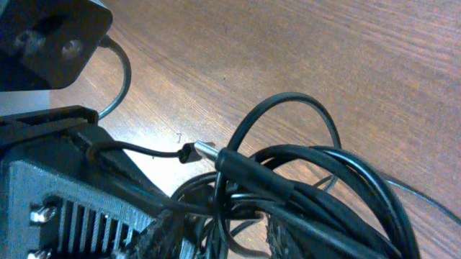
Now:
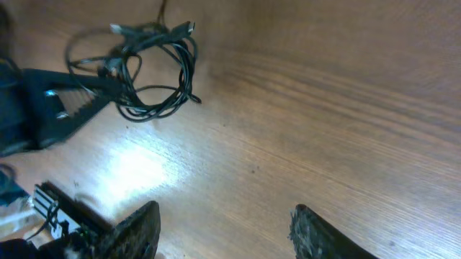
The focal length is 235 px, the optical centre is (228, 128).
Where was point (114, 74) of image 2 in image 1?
moved
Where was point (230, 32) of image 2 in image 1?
[307, 111]
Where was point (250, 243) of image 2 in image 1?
out of view
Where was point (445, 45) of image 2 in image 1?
out of view
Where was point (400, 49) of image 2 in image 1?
out of view
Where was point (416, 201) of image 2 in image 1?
out of view
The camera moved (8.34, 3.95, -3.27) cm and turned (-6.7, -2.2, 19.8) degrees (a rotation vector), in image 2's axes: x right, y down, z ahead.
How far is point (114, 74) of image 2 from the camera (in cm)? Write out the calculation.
In image 1: it moved, so can't triangulate
Depth by eye ≈ 24.9 cm
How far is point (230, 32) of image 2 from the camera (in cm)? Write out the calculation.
In image 1: (307, 111)
Lens distortion: small
Corrected for the turn = (307, 111) rotated by (6.7, 2.2, -19.8) degrees = (303, 55)
Disparity in x = 303 - 230 = 73 px
Pixels from centre = 303 - 228 = 75 px
Depth = (focal length * move right - pixels from centre * move ahead) / disparity = (235 * 8.34 - 75 * (-3.27)) / 73 = (1959.9 - (-245.25)) / 73 = 2205.15 / 73 = 30.2 cm
